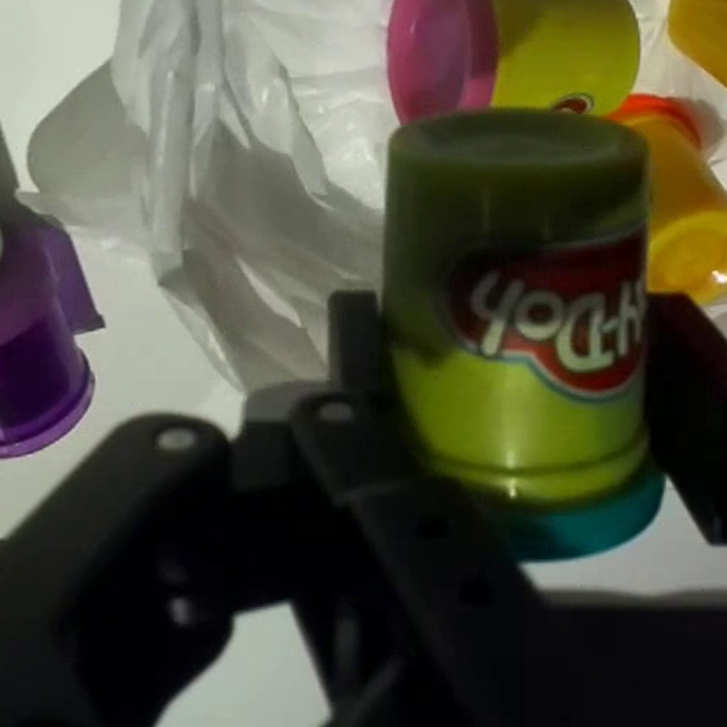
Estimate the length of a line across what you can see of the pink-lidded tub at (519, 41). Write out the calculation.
True size ≈ 6.8 cm
Edge pixels: (387, 40), (638, 31)
Size in pixels = √((638 − 387)² + (40 − 31)²) = 251 px
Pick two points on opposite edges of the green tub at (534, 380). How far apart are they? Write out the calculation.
True size ≈ 3.5 cm
Edge pixels: (386, 339), (646, 329)
Size in pixels = √((646 − 386)² + (339 − 329)²) = 260 px
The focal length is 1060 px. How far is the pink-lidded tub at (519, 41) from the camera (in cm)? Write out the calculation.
Depth = focal length × true size / size in pixels = 1060 × 6.8 / 251 = 28.7 cm
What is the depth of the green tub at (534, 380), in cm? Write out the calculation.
Depth = focal length × true size / size in pixels = 1060 × 3.5 / 260 = 14.3 cm
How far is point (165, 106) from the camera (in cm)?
24.4
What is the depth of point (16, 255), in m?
0.29
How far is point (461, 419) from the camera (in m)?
0.14
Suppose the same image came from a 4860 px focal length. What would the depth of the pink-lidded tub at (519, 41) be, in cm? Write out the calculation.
Depth = focal length × true size / size in pixels = 4860 × 6.8 / 251 = 131.7 cm
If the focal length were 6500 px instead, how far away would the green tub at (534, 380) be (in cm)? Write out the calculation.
Depth = focal length × true size / size in pixels = 6500 × 3.5 / 260 = 87.5 cm
